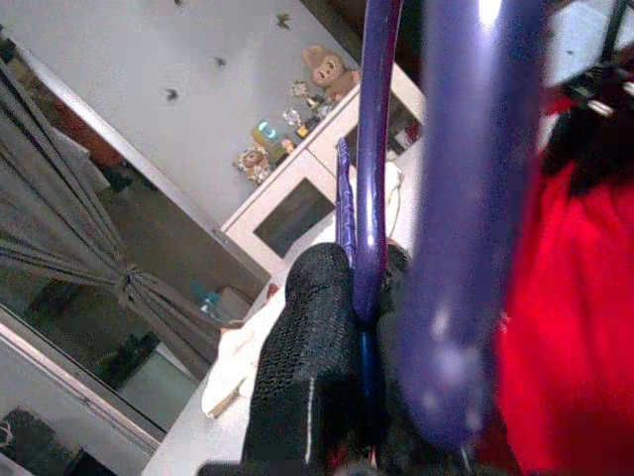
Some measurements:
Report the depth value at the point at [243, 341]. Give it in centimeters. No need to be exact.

~65 cm

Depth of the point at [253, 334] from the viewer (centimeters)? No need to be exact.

~64 cm

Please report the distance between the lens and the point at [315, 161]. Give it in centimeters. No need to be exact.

~125 cm

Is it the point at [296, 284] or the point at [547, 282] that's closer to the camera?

the point at [296, 284]

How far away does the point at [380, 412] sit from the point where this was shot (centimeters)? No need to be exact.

~7 cm

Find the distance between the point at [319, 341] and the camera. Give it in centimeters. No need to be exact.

~6 cm

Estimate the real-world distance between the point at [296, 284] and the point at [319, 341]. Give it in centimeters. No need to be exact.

~2 cm

